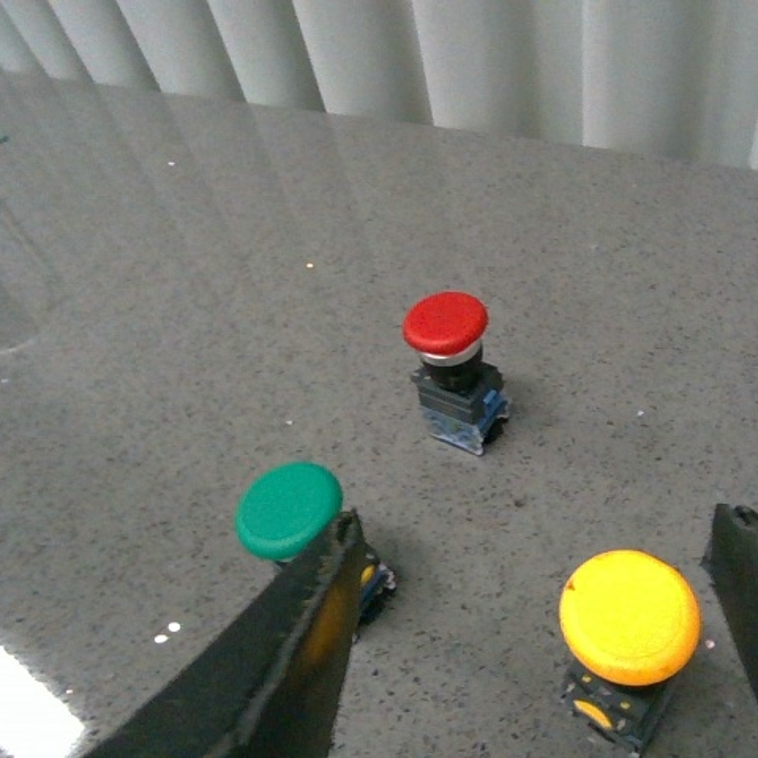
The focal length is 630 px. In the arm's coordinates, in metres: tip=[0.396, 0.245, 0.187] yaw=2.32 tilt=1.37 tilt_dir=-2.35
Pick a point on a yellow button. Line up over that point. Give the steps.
Yellow button: at (630, 618)
Spot straight below the gripper: below the image
Gap right in the image ≈ 0.025 m
Gap up in the image ≈ 0.026 m
Image right, in the arm's axes = (cos(yaw), sin(yaw)) = (cos(2.32), sin(2.32)) = (-0.681, 0.732)
Image up, in the arm's axes = (-sin(yaw), cos(yaw)) = (-0.732, -0.681)
Move = gap right × image right + gap up × image up = 0.025 × (-0.681, 0.732) + 0.026 × (-0.732, -0.681) = (-0.036, 0.001) m
Target = tip + move = (0.396, 0.245) + (-0.036, 0.001) = (0.360, 0.246) m
Length of the move = √((-0.036)² + 0.001²) = 0.036 m
Lined up already (within 0.02 m)? 0.036 ≥ 0.02, so no
